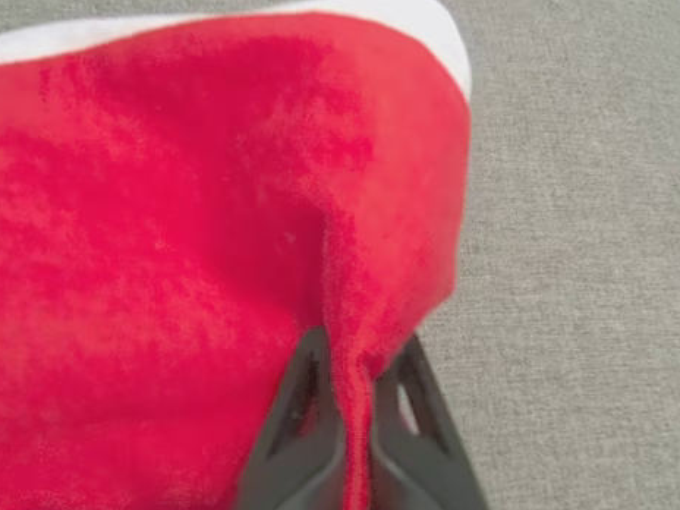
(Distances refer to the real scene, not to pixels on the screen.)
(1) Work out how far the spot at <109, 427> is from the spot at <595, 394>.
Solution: 0.127 m
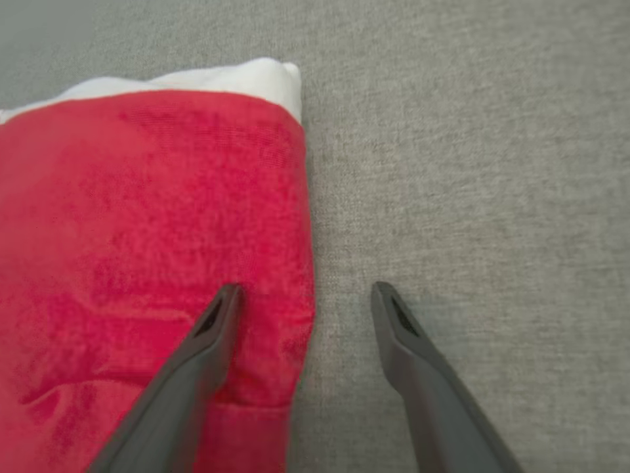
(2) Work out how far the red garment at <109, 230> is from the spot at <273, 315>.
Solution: 0.064 m
